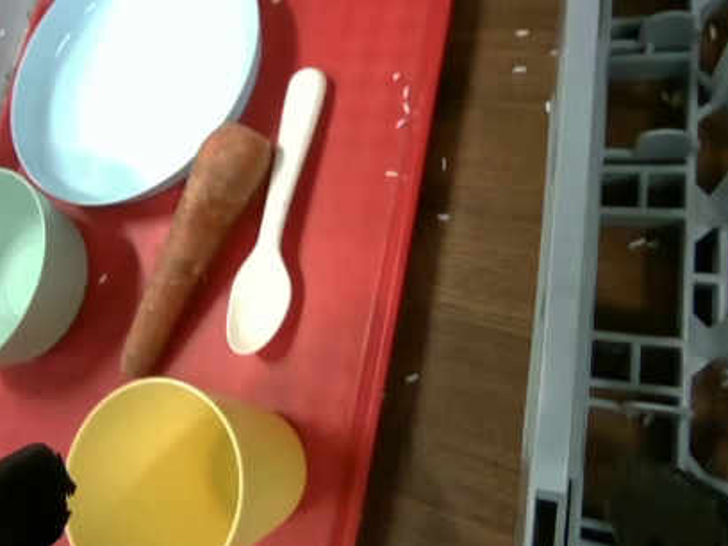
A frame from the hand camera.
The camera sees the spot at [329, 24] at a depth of 32.6 cm.
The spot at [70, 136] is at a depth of 36.7 cm.
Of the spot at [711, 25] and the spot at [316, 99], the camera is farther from the spot at [316, 99].
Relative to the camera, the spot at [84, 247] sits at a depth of 33.7 cm.
